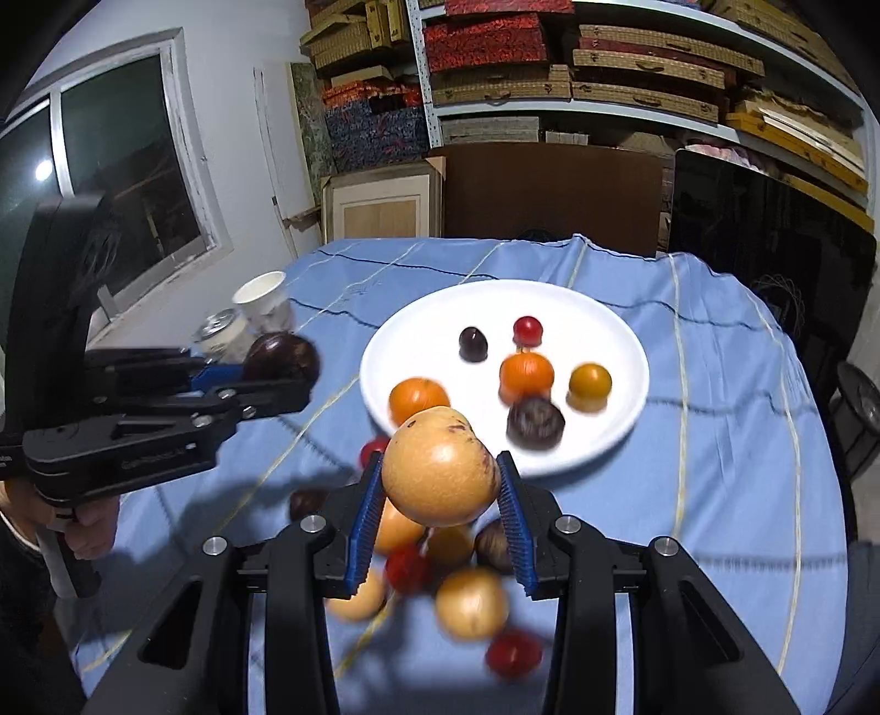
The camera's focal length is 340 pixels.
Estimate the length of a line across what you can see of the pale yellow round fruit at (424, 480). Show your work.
Actual size ≈ 3.4 cm
Opposite edges: (392, 504), (480, 441)
Size in the image = √((480 - 392)² + (504 - 441)²) = 108 px
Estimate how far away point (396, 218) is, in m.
1.309
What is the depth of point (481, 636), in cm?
14.0
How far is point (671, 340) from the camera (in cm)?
32.1
